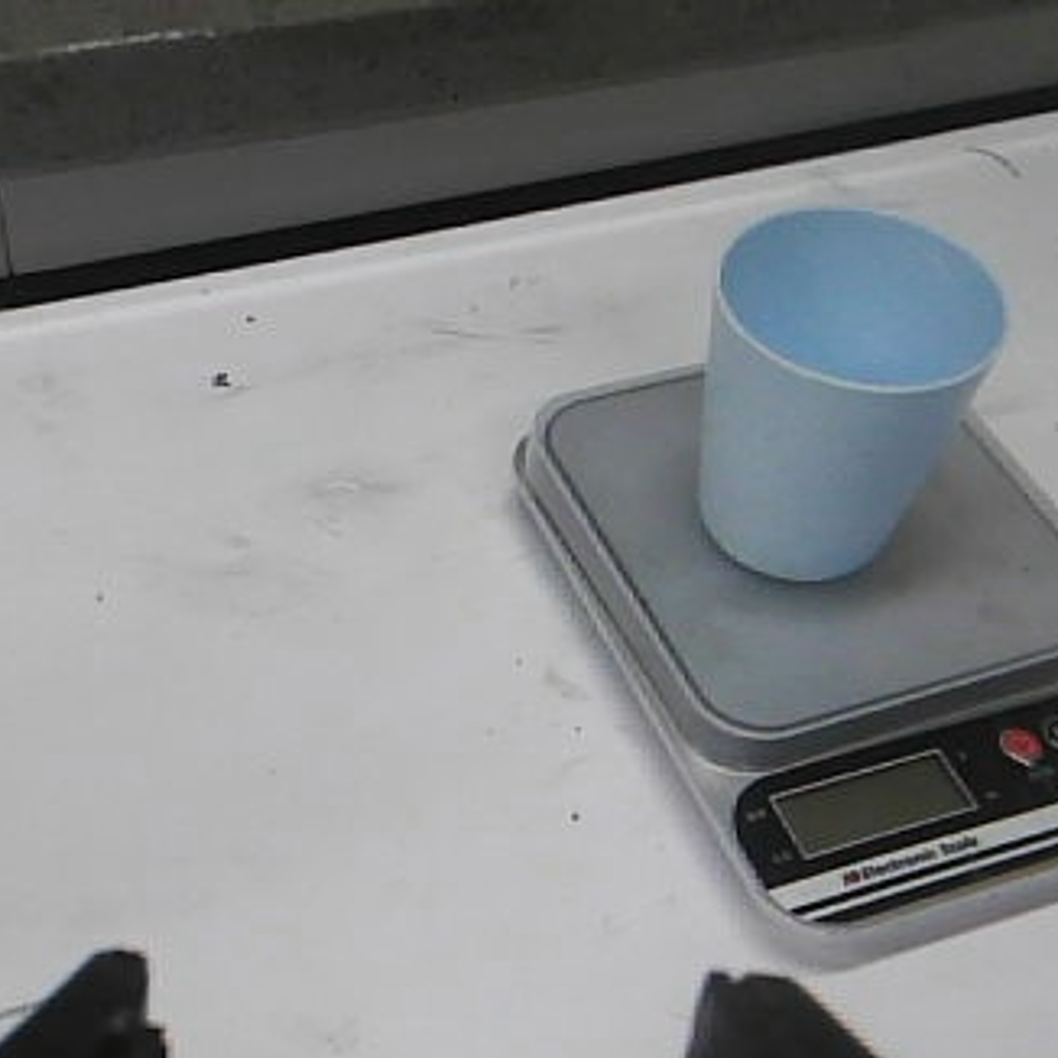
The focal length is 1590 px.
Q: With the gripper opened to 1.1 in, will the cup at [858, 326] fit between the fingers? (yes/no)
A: no
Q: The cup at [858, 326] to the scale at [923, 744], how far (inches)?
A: 4.7 in
